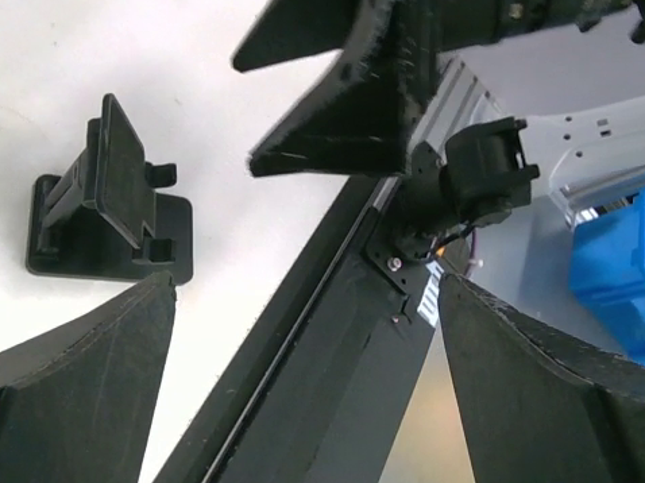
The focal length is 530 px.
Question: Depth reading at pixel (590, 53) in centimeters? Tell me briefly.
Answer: Around 69.7 centimetres.

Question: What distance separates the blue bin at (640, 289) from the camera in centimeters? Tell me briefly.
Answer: Roughly 68.2 centimetres.

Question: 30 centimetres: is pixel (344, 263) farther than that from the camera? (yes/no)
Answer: Yes

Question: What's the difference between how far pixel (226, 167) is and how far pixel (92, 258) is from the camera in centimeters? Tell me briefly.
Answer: 10.5 centimetres more distance.

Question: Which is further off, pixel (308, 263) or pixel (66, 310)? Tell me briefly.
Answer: Pixel (308, 263).

